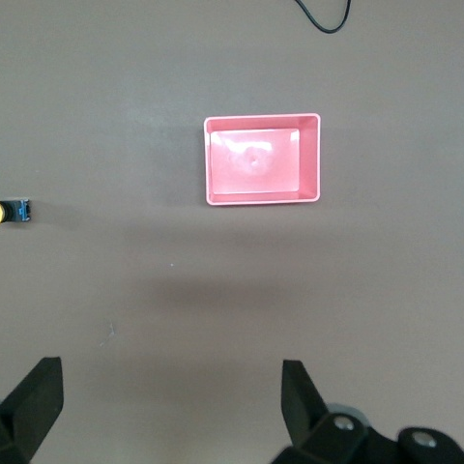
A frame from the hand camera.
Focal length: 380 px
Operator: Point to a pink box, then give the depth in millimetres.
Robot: column 261, row 159, 537 mm
